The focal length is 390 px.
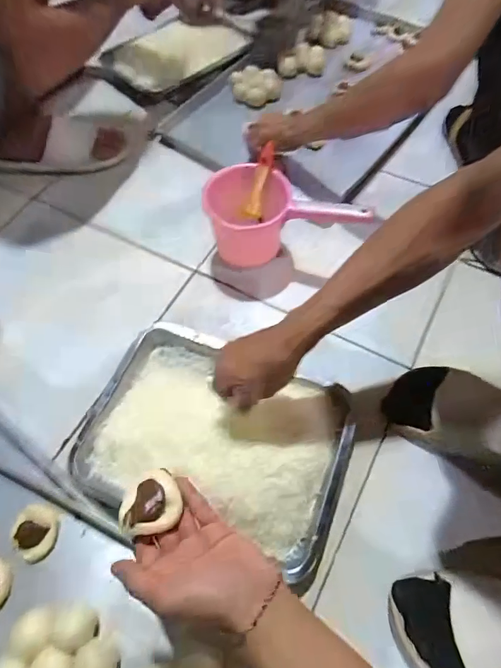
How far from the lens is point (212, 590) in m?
0.290

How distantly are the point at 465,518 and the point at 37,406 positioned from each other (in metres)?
0.634

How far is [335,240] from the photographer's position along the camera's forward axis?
731mm

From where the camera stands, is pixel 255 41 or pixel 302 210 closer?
pixel 302 210

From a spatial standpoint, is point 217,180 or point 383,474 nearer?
point 383,474

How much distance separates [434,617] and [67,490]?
457 mm

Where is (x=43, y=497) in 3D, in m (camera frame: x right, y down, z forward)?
(-0.253, 0.199, 0.479)

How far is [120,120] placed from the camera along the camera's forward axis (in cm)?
95.8

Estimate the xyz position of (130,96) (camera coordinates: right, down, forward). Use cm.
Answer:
(-28.4, -56.1, 92.7)

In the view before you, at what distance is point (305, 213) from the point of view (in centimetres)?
59.7

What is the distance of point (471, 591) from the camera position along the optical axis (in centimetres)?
43.3

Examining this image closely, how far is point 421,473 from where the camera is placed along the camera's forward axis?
52.4 cm

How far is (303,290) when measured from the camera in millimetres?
672

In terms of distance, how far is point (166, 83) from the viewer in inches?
41.13

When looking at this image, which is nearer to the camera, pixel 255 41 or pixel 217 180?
pixel 217 180

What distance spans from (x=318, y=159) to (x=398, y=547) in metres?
0.708

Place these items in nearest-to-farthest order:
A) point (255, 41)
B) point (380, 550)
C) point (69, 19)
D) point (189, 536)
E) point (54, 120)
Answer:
point (189, 536), point (380, 550), point (69, 19), point (54, 120), point (255, 41)

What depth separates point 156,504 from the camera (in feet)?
1.144

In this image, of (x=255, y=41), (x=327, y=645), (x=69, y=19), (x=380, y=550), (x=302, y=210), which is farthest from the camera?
(x=255, y=41)

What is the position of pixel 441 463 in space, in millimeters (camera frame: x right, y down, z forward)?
(257, 173, 528)

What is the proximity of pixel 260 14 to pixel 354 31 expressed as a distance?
255mm

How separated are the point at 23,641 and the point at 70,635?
0.144 feet

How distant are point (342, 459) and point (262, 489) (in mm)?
120
